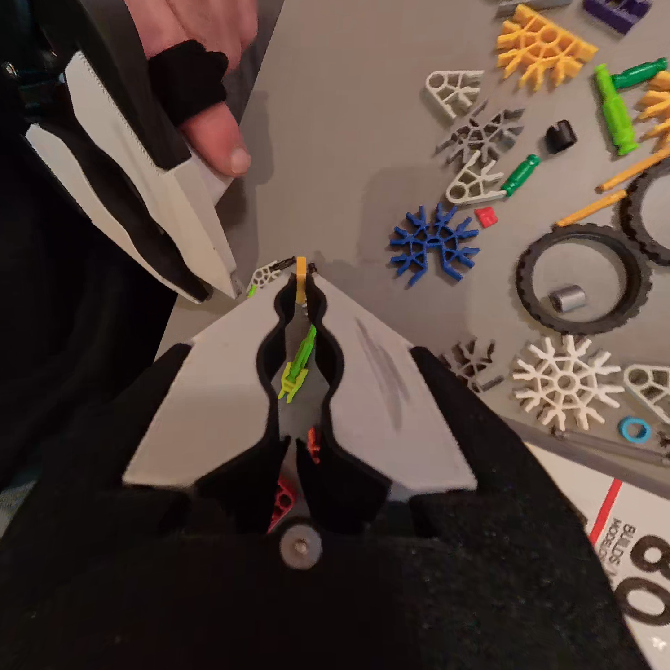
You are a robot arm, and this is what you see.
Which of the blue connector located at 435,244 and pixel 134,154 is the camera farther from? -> blue connector located at 435,244
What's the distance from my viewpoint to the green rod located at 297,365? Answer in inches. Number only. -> 7.0
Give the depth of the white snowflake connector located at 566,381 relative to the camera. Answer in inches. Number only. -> 6.3
